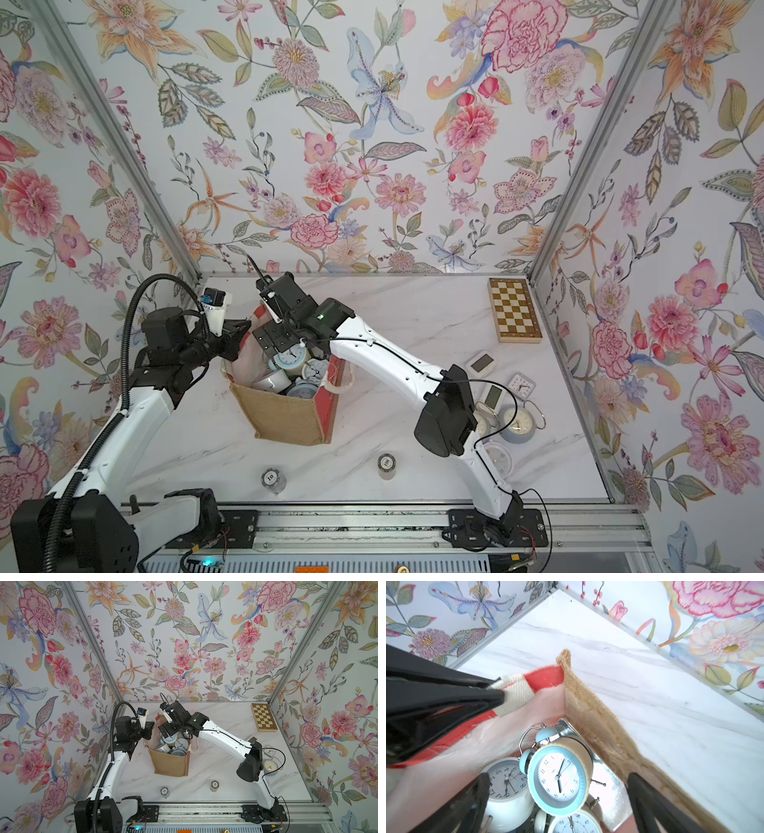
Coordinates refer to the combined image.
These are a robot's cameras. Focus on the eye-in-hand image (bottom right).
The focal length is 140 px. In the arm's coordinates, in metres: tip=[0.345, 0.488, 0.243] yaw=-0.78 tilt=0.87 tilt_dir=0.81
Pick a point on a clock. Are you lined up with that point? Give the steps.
Clock: at (559, 780)
Spot straight below the gripper: (559, 775)
Error right in the picture ≈ -0.001 m
Error up in the picture ≈ -0.006 m
Picture right, in the arm's axes = (cos(yaw), sin(yaw)) = (cos(-0.78), sin(-0.78)) = (0.711, -0.703)
Picture up, in the arm's axes = (-sin(yaw), cos(yaw)) = (0.703, 0.711)
Move = error right × picture right + error up × picture up = -0.001 × (0.711, -0.703) + (-0.006) × (0.703, 0.711) = (-0.005, -0.004) m
Target = tip + move = (0.345, 0.488) + (-0.005, -0.004) = (0.340, 0.484) m
Length of the move = √((-0.005)² + (-0.004)²) = 0.006 m
Lined up (within 0.02 m)? 0.006 < 0.02, so yes
